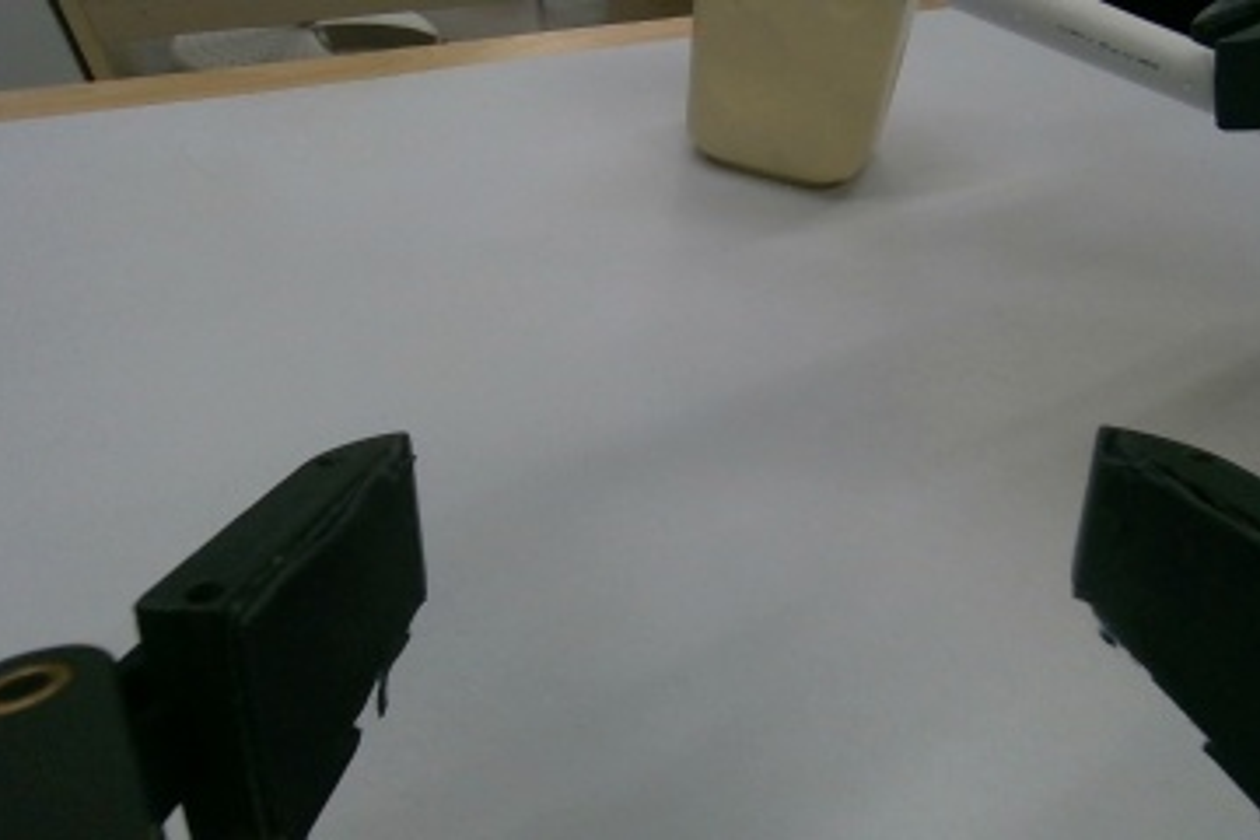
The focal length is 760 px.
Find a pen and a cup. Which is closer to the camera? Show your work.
Pen: pixel (1132, 54), depth ≈ 18.6 cm
Cup: pixel (796, 89), depth ≈ 30.3 cm
Depths: 18.6 < 30.3
Closer to the camera: pen
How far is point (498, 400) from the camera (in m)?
0.231
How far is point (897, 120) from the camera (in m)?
0.400
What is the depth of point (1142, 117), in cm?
42.6
